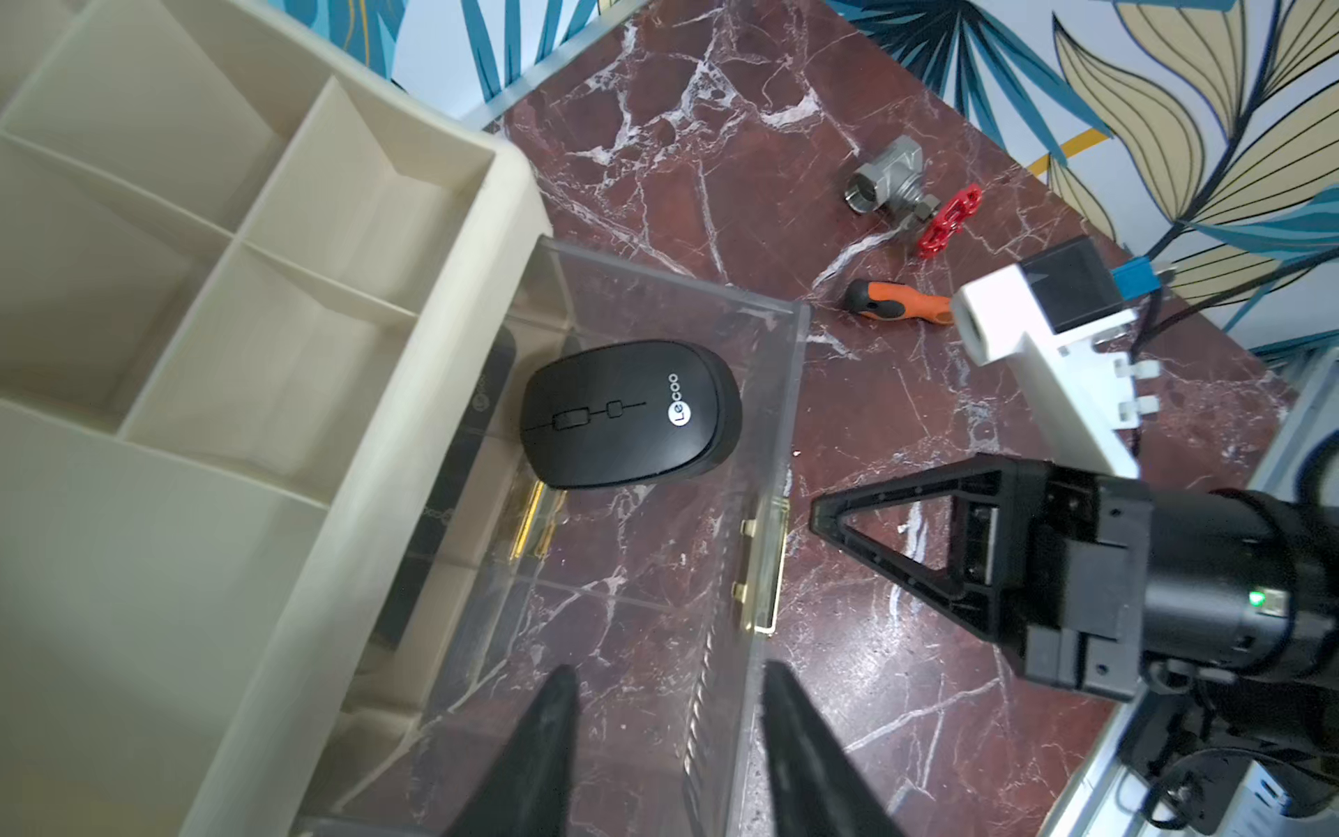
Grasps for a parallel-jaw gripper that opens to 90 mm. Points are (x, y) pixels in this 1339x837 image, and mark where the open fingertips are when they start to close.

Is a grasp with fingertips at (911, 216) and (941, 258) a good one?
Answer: Yes

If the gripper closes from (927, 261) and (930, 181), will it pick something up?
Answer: No

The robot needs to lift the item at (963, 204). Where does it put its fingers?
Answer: [[927, 208], [956, 244]]

